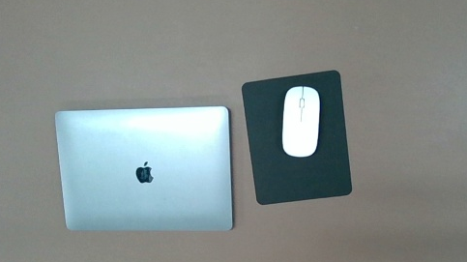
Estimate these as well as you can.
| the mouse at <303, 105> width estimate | 2.3 inches |
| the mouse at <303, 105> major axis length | 4.5 inches |
